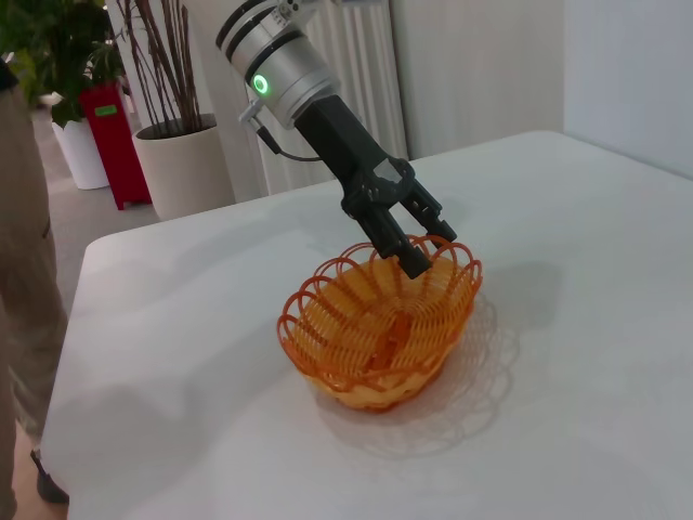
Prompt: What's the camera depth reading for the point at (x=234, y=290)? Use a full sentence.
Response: Along the camera's viewing axis, the point at (x=234, y=290) is 23.0 in out.

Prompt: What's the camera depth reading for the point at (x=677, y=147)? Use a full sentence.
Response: Along the camera's viewing axis, the point at (x=677, y=147) is 25.8 in out.

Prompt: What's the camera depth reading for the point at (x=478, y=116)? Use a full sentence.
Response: Along the camera's viewing axis, the point at (x=478, y=116) is 46.6 in out.

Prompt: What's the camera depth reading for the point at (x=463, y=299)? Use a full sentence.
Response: Along the camera's viewing axis, the point at (x=463, y=299) is 17.0 in out.

